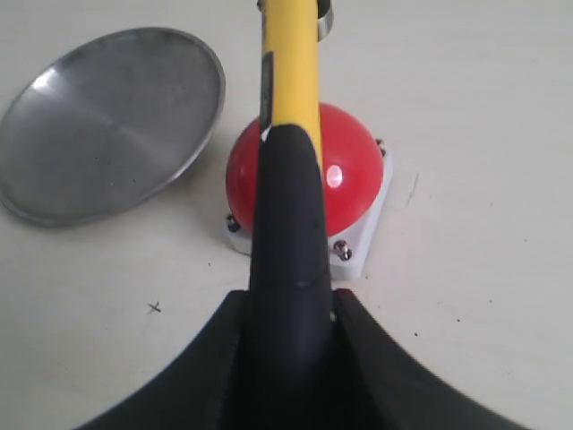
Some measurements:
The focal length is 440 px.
The scene depth at pixel (415,77) is 13in.
A string stretched from pixel (415,77) to pixel (554,84) would measure 4in.
In this image, the depth of pixel (500,273) is roughly 10in.
The scene depth at pixel (65,279) is 12in.
The scene depth at pixel (56,382) is 11in.
Looking through the camera, pixel (141,274) is about 12in away.
